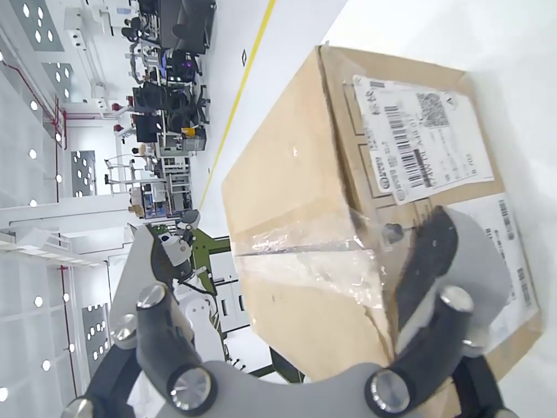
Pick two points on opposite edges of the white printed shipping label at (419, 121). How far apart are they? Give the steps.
Actual span ≈ 7.7 cm
Endpoints: (409, 84), (438, 192)
Span in the image = √((438 − 409)² + (192 − 84)²) = 112 px
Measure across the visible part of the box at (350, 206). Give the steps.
Actual span ≈ 36.2 cm
Endpoints: (259, 335), (449, 68)
Span in the image = √((449 − 259)² + (335 − 68)²) = 328 px
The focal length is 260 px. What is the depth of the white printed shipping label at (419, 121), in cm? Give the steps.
Depth = focal length × actual span ÷ span in the image = 260 × 7.7 ÷ 112 = 17.9 cm
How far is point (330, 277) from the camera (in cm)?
18.3
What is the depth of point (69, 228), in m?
5.43
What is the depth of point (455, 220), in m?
0.09
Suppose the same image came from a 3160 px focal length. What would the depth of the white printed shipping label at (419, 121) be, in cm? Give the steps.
Depth = focal length × actual span ÷ span in the image = 3160 × 7.7 ÷ 112 = 217.2 cm
